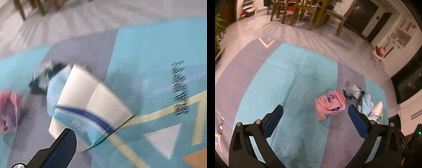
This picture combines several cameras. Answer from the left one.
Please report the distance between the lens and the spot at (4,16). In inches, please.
103.7 in
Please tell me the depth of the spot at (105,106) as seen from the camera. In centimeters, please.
22.2 cm
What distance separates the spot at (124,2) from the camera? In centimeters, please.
122.5 cm
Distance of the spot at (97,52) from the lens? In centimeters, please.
35.0 cm
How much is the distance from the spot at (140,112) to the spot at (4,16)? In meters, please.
3.183 m
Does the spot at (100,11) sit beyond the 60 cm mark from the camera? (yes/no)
Yes
